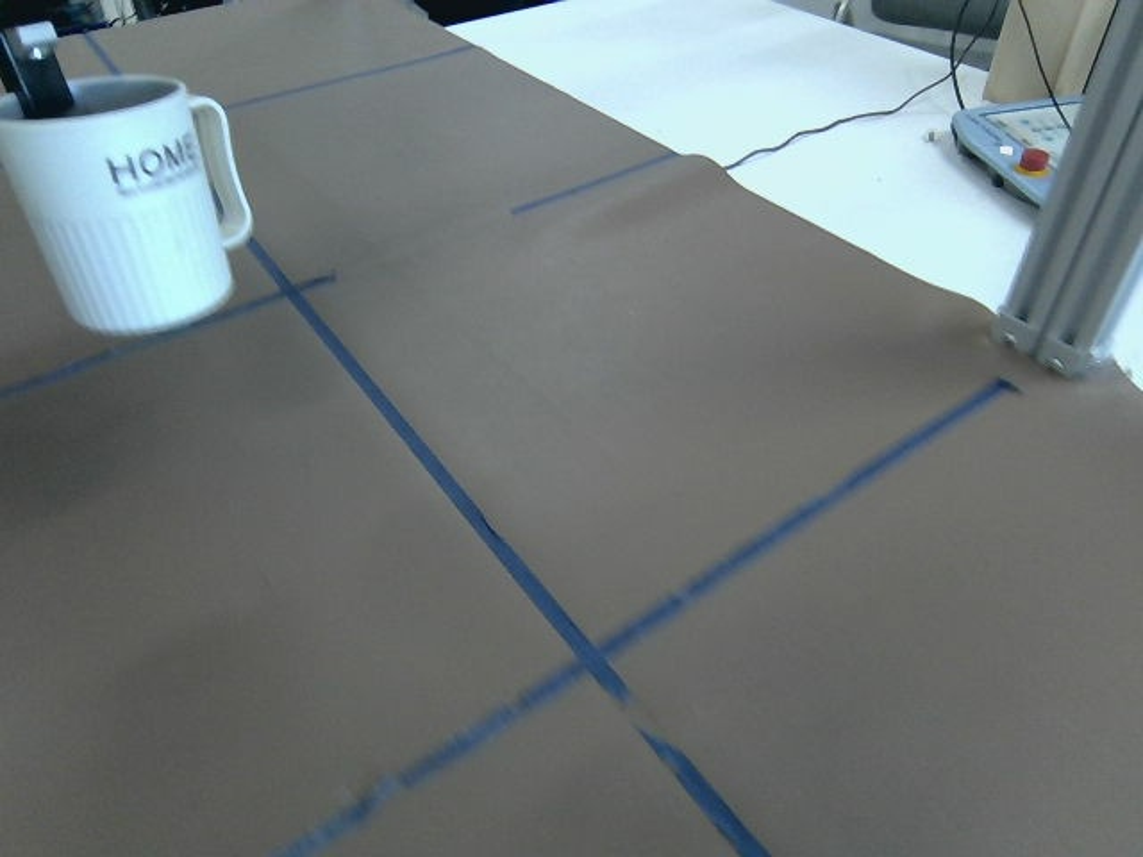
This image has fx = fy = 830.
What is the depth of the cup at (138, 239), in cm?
39.4
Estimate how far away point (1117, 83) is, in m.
0.440
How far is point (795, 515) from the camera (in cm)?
46.8
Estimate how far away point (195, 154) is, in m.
0.404
